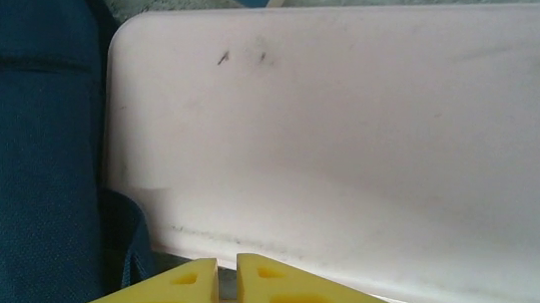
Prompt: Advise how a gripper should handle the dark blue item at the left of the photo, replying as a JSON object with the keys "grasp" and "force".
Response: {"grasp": "pinch the loop of material that sticks out near its lower end", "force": "gentle but firm"}

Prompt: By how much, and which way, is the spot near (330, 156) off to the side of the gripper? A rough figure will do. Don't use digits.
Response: Thirty-two millimetres right.

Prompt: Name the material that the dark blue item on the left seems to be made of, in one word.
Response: Fabric

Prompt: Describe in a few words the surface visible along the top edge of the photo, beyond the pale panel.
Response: A rough, speckled grey surface

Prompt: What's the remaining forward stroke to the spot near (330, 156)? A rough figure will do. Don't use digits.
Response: Thirty-four millimetres.

